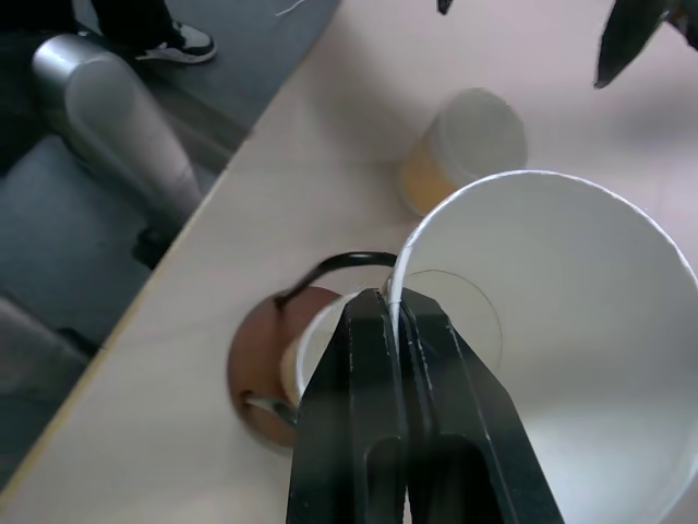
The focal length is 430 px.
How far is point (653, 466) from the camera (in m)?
0.090
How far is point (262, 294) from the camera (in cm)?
28.9
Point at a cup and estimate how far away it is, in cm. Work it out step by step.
Pixel: (449, 161)
Endpoints: (399, 174), (518, 116)
Apparent span = √((518 − 399)² + (174 − 116)²) = 132 px
Actual span ≈ 9.2 cm
Distance = focal length × actual span ÷ apparent span = 430 × 9.2 ÷ 132 = 30.0 cm
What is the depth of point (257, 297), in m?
0.288
